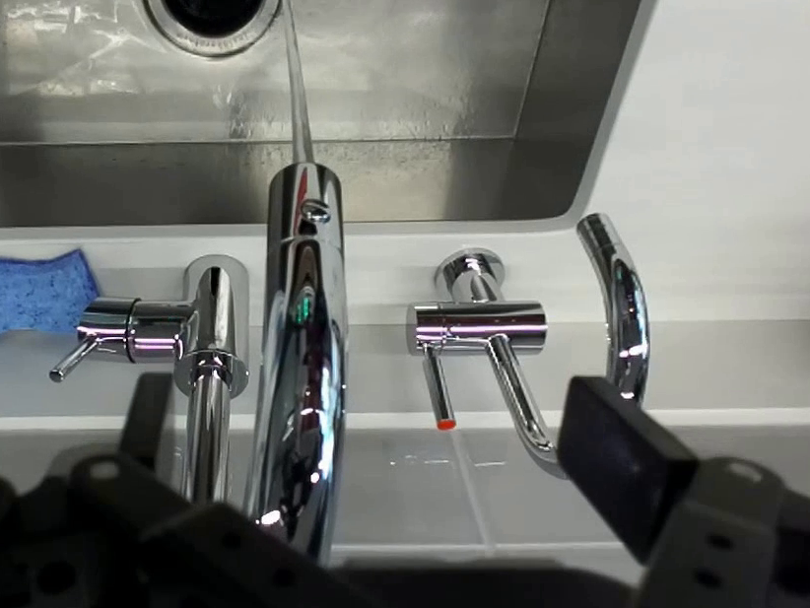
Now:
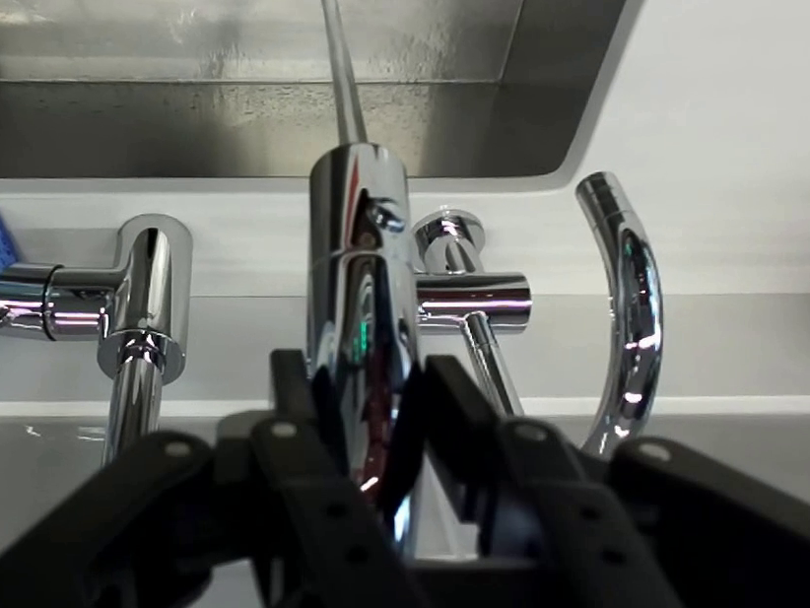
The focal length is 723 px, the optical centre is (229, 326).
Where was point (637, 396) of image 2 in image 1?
[629, 394]
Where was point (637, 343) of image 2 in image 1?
[627, 351]
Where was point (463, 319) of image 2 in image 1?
[487, 341]
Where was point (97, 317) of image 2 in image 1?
[172, 342]
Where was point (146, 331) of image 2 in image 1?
[215, 352]
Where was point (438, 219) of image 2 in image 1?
[462, 256]
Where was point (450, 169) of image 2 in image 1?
[471, 214]
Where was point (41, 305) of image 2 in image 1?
[125, 332]
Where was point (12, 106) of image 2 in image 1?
[87, 165]
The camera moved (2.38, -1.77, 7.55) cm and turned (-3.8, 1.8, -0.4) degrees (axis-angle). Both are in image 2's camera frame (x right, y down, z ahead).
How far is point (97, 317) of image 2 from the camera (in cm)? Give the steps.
In image 1: (172, 342)
Lens distortion: small
Corrected for the turn = (172, 342) rotated by (3.8, -1.8, 0.4) degrees = (149, 294)
Parallax in x = 149 - 97 = 52 px
Pixels from centre = 149 - 229 = -80 px
Depth = (focal length * move right - pixels from centre * move ahead) / parallax = (723 * 2.38 - (-80) * 7.55) / 52 = (1720.74 - (-604)) / 52 = 2324.74 / 52 = 44.7 cm
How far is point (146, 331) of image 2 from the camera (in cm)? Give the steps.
In image 1: (215, 352)
Lens distortion: small
Corrected for the turn = (215, 352) rotated by (3.8, -1.8, 0.4) degrees = (192, 304)
Parallax in x = 192 - 146 = 46 px
Pixels from centre = 192 - 229 = -37 px
Depth = (focal length * move right - pixels from centre * move ahead) / parallax = (723 * 2.38 - (-37) * 7.55) / 46 = (1720.74 - (-279.35)) / 46 = 2000.09 / 46 = 43.5 cm
